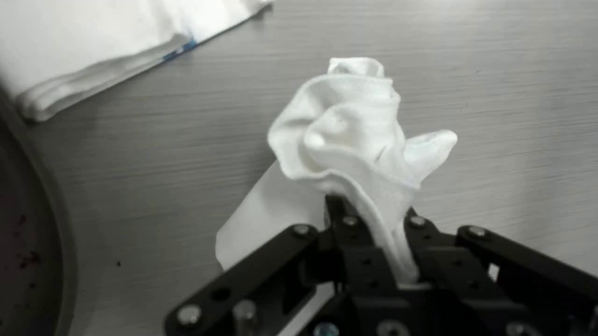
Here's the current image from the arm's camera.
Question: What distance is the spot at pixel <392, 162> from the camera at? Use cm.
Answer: 14.4 centimeters

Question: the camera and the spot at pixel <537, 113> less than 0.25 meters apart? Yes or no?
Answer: No

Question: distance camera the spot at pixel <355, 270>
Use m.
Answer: 0.095 meters

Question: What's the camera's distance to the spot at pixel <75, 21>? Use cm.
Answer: 18.9 centimeters

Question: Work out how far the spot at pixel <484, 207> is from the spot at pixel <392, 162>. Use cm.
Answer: 22.8 centimeters

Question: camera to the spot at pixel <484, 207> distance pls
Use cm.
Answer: 32.3 centimeters

